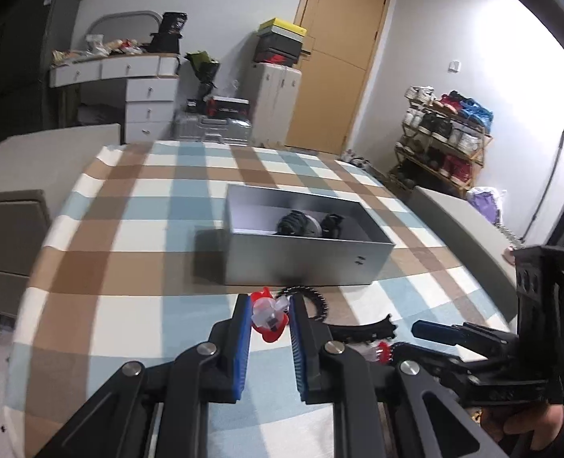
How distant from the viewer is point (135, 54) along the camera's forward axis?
3.448 feet

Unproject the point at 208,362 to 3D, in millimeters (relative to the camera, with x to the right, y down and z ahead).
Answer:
(-23, 43, 68)

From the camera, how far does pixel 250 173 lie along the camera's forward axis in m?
0.480

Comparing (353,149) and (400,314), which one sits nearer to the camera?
(400,314)

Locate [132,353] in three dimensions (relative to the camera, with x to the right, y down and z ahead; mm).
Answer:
(-116, 97, 148)

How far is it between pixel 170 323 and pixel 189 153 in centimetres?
41.7

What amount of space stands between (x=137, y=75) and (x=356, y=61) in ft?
6.463

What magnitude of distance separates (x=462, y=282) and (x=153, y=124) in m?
1.764

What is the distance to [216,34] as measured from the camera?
147.1 cm

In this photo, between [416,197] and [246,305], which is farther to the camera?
[416,197]

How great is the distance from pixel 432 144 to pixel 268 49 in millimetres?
1346

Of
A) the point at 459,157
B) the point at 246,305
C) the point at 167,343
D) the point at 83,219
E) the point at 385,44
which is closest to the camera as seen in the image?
the point at 246,305

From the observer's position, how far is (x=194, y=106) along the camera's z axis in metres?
1.330

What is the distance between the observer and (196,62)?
1.410 metres

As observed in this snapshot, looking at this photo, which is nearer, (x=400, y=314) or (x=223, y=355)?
(x=223, y=355)

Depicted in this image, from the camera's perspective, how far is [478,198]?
3.695 ft

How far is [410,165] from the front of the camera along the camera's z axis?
1.683 metres

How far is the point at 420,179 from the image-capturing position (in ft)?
5.131

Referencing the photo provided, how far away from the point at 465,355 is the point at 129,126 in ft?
6.173

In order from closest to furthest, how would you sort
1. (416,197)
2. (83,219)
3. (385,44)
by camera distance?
(83,219)
(416,197)
(385,44)

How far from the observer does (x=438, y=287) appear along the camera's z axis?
0.323m

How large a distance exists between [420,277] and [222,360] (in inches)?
13.81

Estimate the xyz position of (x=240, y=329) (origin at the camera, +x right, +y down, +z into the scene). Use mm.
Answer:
(-16, 38, 87)
